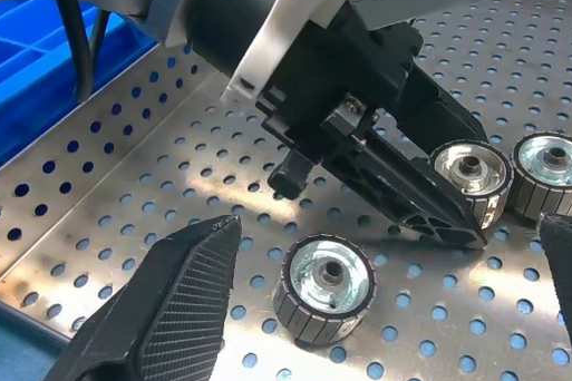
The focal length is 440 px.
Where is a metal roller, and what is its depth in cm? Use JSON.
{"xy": [326, 290], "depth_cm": 16.5}
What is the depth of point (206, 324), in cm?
8.0
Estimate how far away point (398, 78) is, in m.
0.161
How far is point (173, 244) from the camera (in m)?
0.077
